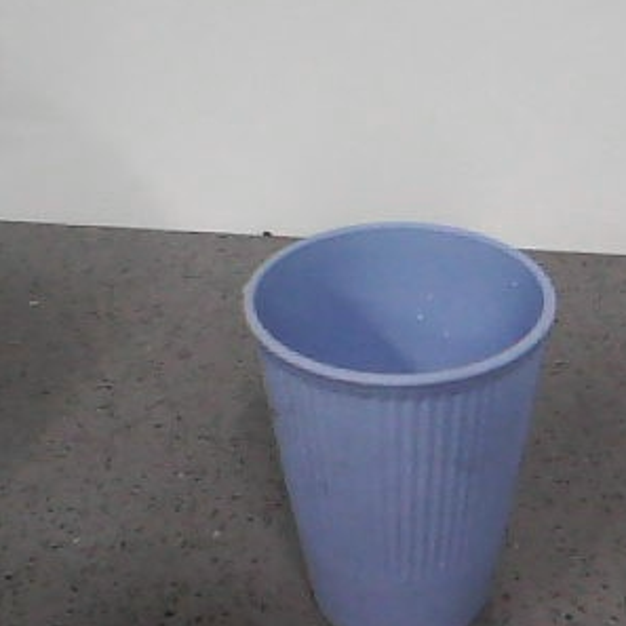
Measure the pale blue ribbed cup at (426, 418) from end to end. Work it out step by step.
Actual size ≈ 11.9 cm
Edges: (380, 224), (474, 615)
Size in pixels = √((474 − 380)² + (615 − 224)²) = 402 px
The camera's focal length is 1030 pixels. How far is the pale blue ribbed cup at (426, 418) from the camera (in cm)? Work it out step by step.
Distance from the camera = focal length × actual size ÷ size in pixels = 1030 × 11.9 ÷ 402 = 30.5 cm
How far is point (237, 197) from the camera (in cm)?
52.4
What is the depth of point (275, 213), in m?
0.526
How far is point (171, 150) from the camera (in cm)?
51.5
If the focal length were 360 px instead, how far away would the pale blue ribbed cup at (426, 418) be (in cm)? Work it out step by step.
Distance from the camera = focal length × actual size ÷ size in pixels = 360 × 11.9 ÷ 402 = 10.7 cm
